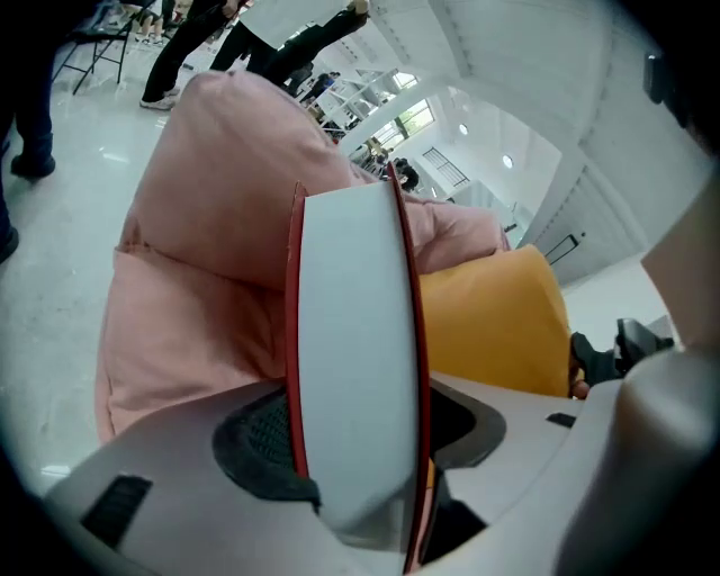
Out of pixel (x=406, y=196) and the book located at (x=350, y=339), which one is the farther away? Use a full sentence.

Comparing pixel (x=406, y=196) with the book located at (x=350, y=339), the object at greater depth is pixel (x=406, y=196).

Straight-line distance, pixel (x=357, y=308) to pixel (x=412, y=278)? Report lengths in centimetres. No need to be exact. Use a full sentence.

In the real scene, pixel (x=357, y=308) and pixel (x=412, y=278) are separated by 3 cm, point to point.

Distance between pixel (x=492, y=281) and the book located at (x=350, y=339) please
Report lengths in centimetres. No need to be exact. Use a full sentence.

The 3D distance between pixel (x=492, y=281) and the book located at (x=350, y=339) comes to 28 cm.

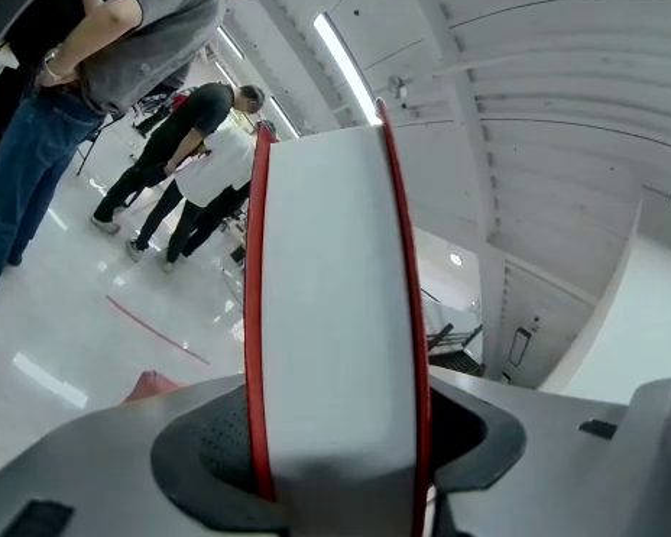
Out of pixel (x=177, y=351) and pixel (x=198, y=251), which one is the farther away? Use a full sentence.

Comparing pixel (x=177, y=351) with pixel (x=198, y=251), the object at greater depth is pixel (x=198, y=251).

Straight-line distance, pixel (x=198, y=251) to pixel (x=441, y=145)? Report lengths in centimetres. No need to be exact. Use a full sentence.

In the real scene, pixel (x=198, y=251) and pixel (x=441, y=145) are separated by 328 cm, point to point.

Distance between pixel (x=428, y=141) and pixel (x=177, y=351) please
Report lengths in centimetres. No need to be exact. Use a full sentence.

The 3D distance between pixel (x=428, y=141) and pixel (x=177, y=351) comes to 298 cm.

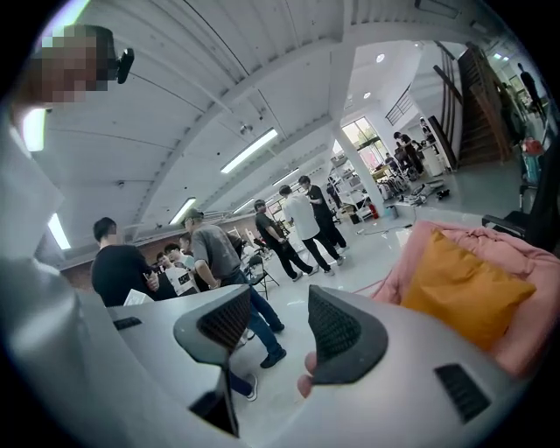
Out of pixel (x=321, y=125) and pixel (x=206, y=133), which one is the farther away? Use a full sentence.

Comparing pixel (x=321, y=125) with pixel (x=206, y=133), the object at greater depth is pixel (x=321, y=125).

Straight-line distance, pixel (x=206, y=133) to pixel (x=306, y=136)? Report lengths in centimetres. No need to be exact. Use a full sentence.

In the real scene, pixel (x=206, y=133) and pixel (x=306, y=136) are separated by 230 cm, point to point.

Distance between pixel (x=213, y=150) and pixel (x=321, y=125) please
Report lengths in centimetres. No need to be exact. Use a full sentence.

The 3D distance between pixel (x=213, y=150) and pixel (x=321, y=125) comes to 254 cm.

